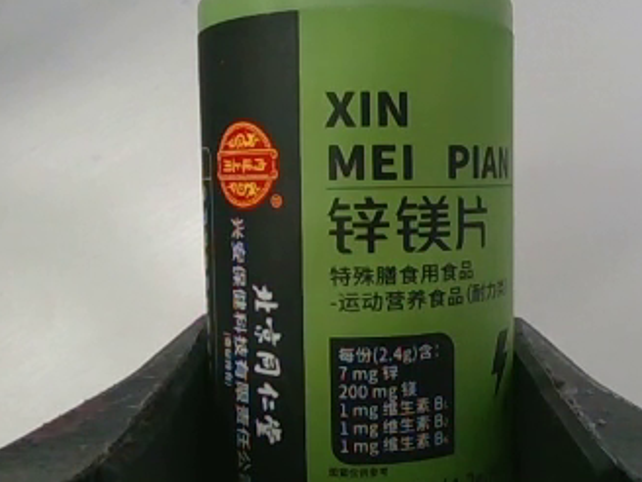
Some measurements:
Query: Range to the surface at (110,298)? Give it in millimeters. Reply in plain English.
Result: Along the camera's viewing axis, the surface at (110,298) is 437 millimeters out.
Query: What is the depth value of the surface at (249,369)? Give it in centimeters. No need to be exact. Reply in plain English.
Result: The depth of the surface at (249,369) is 11 centimeters.
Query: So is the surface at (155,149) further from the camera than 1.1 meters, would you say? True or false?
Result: False.
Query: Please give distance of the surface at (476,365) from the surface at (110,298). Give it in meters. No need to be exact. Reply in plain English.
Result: The 3D distance between the surface at (476,365) and the surface at (110,298) comes to 0.36 meters.
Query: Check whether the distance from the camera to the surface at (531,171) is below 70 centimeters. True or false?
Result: True.
